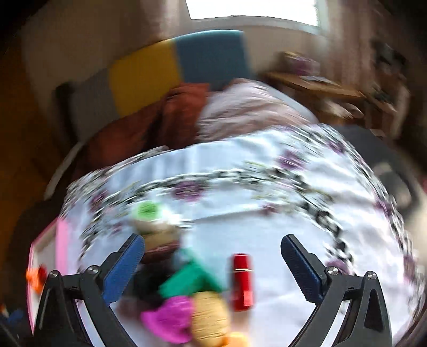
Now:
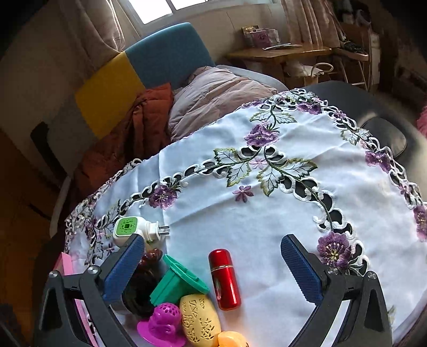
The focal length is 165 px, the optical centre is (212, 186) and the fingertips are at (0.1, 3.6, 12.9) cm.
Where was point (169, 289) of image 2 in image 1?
[186, 283]
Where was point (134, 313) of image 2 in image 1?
[142, 300]
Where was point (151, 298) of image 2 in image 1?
[161, 290]
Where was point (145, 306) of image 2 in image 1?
[155, 295]
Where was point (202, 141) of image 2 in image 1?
[235, 150]
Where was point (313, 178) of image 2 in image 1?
[329, 211]
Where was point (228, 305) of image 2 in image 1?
[242, 306]
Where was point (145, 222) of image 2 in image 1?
[166, 212]
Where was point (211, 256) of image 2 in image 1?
[233, 259]
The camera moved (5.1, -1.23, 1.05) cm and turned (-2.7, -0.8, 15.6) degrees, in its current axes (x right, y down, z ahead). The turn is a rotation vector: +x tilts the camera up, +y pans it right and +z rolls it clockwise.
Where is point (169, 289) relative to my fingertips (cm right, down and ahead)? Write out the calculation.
Match in image 1: (186, 283)
Lens distortion: too large to triangulate
Estimated depth ≈ 15.2 cm
Right of the camera ≈ -4.7 cm
Down from the camera ≈ 11.4 cm
Offset = (right, down, depth) - fingertips = (-4.7, 11.4, 15.2) - (0.1, 3.6, 12.9) = (-4.8, 7.8, 2.3) cm
If I closed now, would that point be between the fingertips? no
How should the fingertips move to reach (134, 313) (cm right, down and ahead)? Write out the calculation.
Match in image 1: (142, 300)
Lens distortion: too large to triangulate
Estimated depth ≈ 13.8 cm
Right of the camera ≈ -9.6 cm
Down from the camera ≈ 15.4 cm
Offset = (right, down, depth) - fingertips = (-9.6, 15.4, 13.8) - (0.1, 3.6, 12.9) = (-9.7, 11.8, 0.9) cm
If I closed now, would that point be between the fingertips? no
